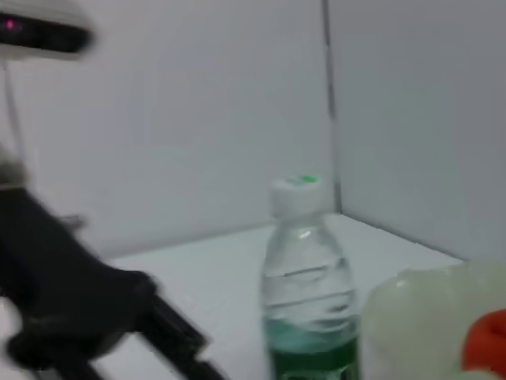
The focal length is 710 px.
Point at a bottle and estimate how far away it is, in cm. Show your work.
Pixel: (309, 302)
Edges: (263, 327), (357, 320)
Apparent span = √((357 − 263)² + (327 − 320)²) = 94 px
Actual span ≈ 5.6 cm
Depth = focal length × actual span / apparent span = 710 × 5.6 / 94 = 42.3 cm
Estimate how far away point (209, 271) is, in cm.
81.2
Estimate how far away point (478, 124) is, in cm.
72.6
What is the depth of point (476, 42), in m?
0.707
